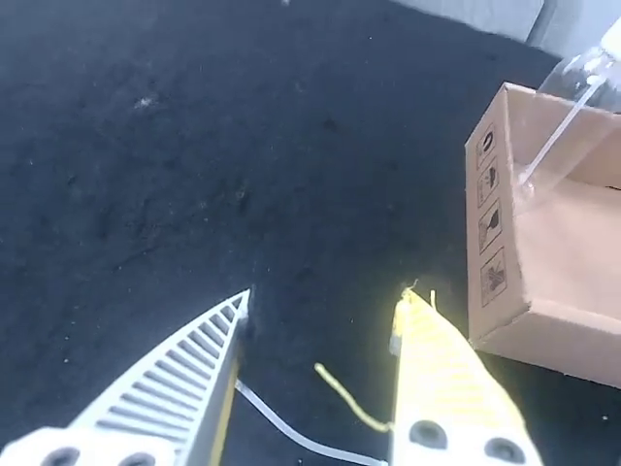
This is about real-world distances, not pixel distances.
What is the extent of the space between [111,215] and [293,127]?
0.450ft

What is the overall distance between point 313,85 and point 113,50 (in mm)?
153

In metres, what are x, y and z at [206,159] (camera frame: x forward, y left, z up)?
(0.285, 0.060, 0.045)

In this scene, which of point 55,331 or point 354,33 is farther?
point 354,33

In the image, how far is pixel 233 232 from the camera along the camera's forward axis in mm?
255

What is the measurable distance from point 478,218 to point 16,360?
0.249 meters

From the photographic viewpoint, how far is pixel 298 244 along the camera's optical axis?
256 millimetres

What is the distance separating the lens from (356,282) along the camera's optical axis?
0.807 ft

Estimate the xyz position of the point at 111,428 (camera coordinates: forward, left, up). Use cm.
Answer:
(7.9, 3.3, -3.6)

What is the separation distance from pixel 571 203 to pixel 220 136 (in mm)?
245

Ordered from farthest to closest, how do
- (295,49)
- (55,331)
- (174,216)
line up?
(295,49), (174,216), (55,331)

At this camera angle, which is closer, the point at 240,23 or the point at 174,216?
the point at 174,216

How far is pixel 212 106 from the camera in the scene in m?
0.315

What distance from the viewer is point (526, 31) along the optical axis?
0.572m

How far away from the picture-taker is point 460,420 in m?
0.080

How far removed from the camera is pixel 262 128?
309 millimetres

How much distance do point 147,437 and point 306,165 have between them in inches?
9.17

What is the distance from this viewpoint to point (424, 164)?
0.309 m

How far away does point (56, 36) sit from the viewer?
33.2 cm

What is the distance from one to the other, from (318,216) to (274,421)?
12.1cm

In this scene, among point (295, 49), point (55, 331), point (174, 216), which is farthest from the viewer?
point (295, 49)

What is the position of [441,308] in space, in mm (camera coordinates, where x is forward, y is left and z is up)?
(243, -78, -44)
